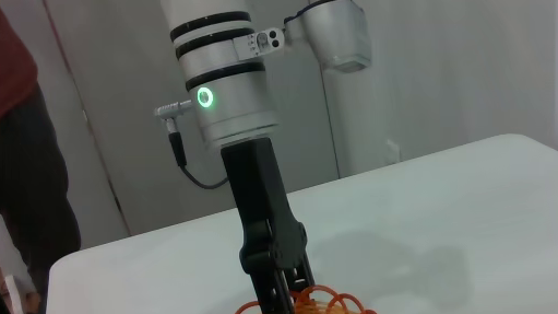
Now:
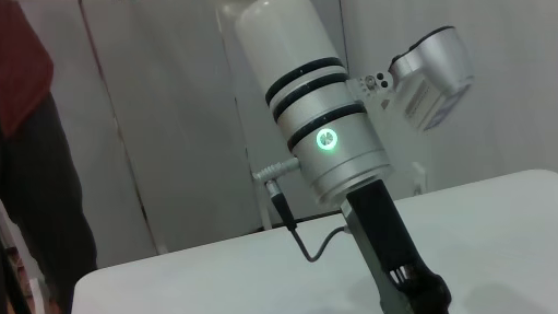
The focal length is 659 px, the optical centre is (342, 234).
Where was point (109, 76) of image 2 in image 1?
[74, 66]
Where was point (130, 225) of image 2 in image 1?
[105, 218]
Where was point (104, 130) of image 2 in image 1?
[72, 122]
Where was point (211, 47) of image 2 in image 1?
hidden
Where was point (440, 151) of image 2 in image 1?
[412, 126]
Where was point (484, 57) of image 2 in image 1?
[450, 28]
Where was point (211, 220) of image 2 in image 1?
[187, 208]
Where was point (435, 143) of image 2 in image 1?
[406, 119]
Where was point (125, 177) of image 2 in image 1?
[96, 169]
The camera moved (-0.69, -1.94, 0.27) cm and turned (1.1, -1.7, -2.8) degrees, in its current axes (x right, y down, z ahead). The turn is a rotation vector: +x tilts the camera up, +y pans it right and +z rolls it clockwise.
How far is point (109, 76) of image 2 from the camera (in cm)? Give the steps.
Same point in image 1: (74, 66)
Lens distortion: small
Corrected for the turn = (74, 66) rotated by (-1.1, 1.7, 2.8) degrees = (106, 69)
Parallax in y = 69 − 76 = -7 px, too small to triangulate
Depth ≈ 195.1 cm
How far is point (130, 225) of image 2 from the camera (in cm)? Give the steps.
Same point in image 1: (105, 218)
Lens distortion: small
Corrected for the turn = (105, 218) rotated by (-1.1, 1.7, 2.8) degrees = (128, 220)
Parallax in y = 220 − 225 = -5 px, too small to triangulate
Depth ≈ 217.7 cm
